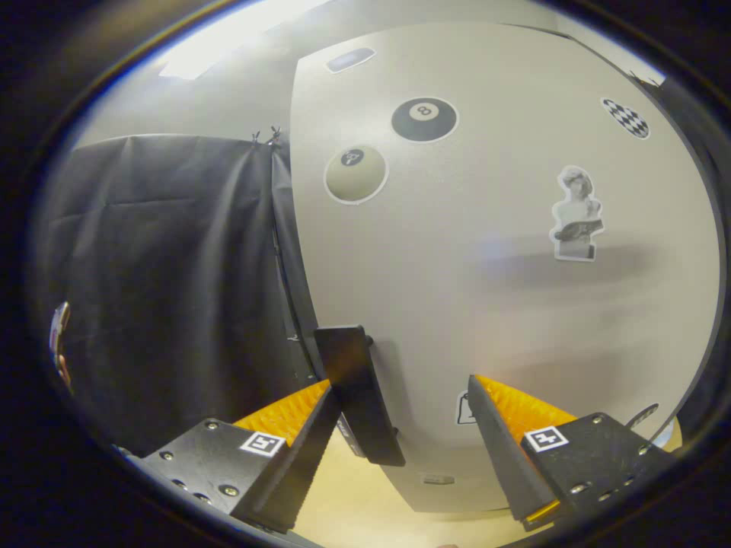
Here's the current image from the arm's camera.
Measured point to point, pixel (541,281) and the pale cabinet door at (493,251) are 0.037 m apart.
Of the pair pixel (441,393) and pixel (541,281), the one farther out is pixel (441,393).
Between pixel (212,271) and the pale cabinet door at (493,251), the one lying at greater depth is pixel (212,271).
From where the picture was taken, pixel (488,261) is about 0.136 m away.
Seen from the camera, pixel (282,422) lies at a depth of 0.094 m.
